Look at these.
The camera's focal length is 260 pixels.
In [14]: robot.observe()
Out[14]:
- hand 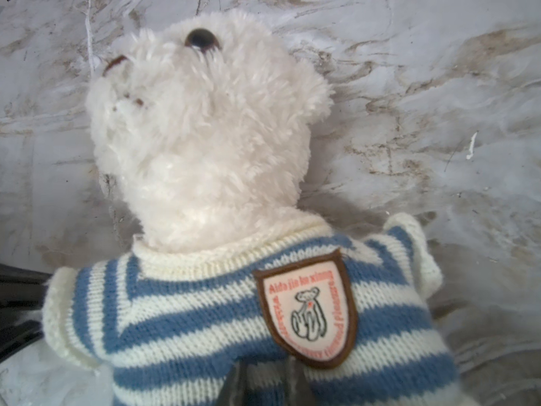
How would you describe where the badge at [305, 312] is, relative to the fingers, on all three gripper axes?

Right: 15 millimetres, up: 21 millimetres, forward: 7 millimetres

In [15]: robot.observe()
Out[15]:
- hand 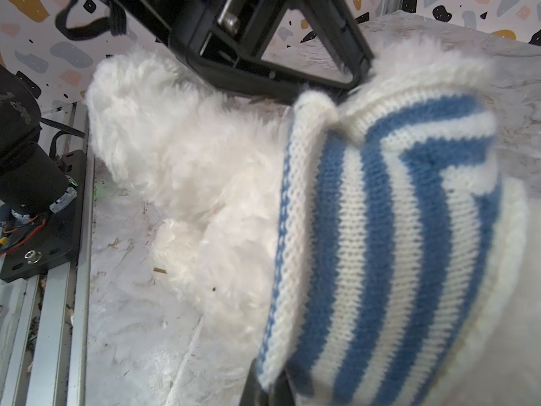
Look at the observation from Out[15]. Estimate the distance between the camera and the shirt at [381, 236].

70 millimetres

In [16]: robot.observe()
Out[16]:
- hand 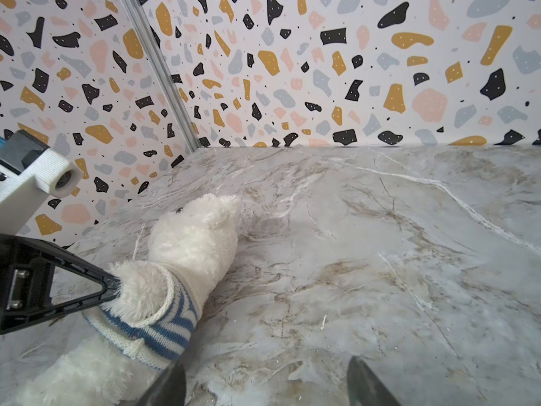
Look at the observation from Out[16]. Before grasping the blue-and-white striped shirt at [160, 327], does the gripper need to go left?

Yes

